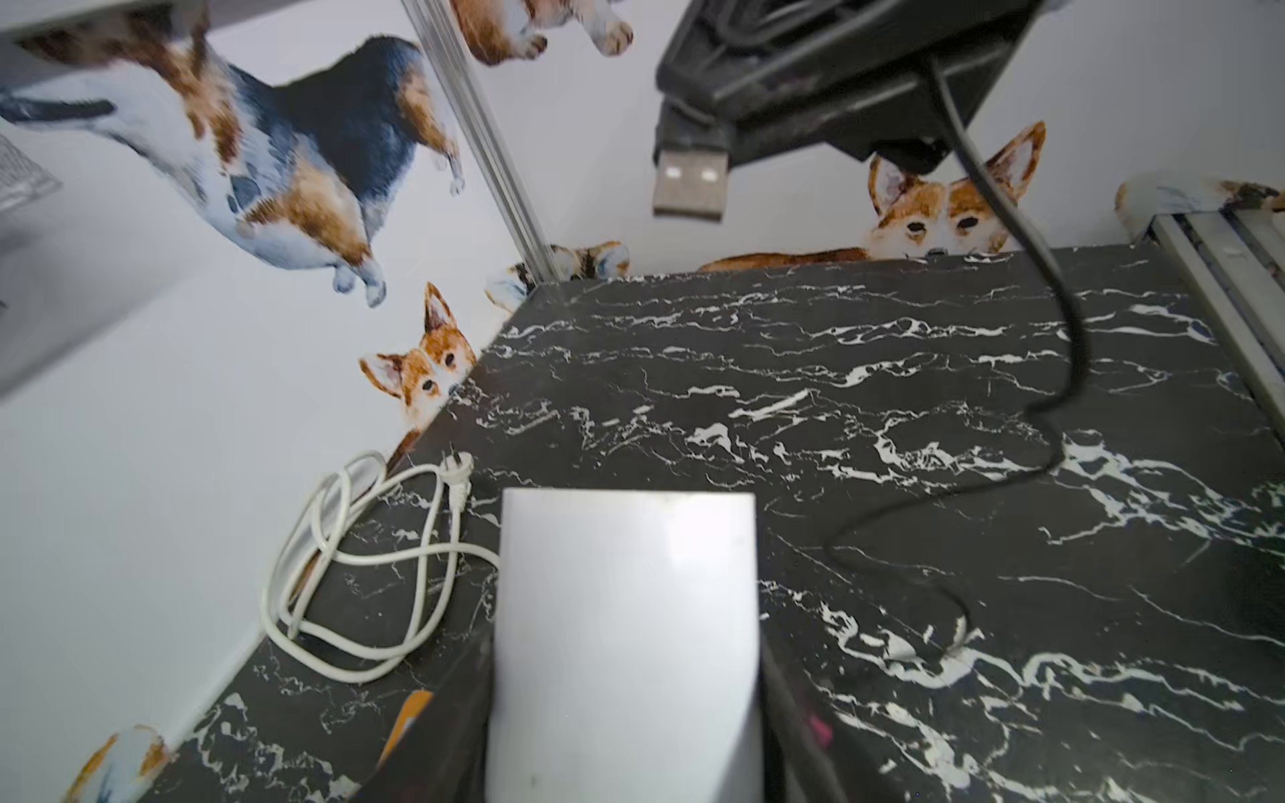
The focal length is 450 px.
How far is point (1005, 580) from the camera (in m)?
0.267
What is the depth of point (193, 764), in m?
0.343
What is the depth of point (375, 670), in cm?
34.0
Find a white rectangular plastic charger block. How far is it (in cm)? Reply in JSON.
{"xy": [626, 597], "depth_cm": 7.1}
